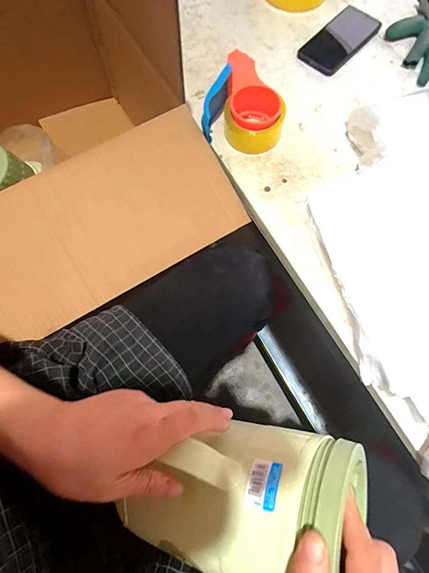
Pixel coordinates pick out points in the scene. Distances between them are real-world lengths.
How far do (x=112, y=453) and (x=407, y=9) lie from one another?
90.6cm

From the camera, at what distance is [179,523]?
301 millimetres

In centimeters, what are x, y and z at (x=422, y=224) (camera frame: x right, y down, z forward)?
(29.1, -8.6, 49.0)

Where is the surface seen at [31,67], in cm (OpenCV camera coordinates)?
(-50.9, -60.7, 97.8)

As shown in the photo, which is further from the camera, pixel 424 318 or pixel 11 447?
pixel 424 318

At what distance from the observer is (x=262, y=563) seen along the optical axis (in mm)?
247

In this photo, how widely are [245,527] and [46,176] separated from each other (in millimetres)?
493

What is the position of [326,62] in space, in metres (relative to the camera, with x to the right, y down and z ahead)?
(0.204, -0.408, 0.646)

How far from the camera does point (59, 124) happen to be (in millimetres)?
946

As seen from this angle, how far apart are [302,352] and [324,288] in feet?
1.536

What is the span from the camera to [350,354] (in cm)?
46.6

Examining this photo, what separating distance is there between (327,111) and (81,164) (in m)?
0.421

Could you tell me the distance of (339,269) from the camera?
0.489 m

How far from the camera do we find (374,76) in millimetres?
637

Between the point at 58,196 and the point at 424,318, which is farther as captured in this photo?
the point at 58,196

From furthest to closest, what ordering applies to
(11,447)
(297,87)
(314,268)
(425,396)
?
(297,87), (314,268), (425,396), (11,447)

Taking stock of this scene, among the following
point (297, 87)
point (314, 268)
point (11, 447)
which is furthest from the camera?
point (297, 87)

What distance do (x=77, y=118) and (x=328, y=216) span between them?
0.767 m

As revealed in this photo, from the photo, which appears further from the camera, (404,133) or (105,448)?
(404,133)

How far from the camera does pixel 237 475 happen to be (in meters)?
0.280

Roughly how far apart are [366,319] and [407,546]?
68.5cm

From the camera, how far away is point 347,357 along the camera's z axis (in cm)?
46.5

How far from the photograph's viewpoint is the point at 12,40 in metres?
0.854
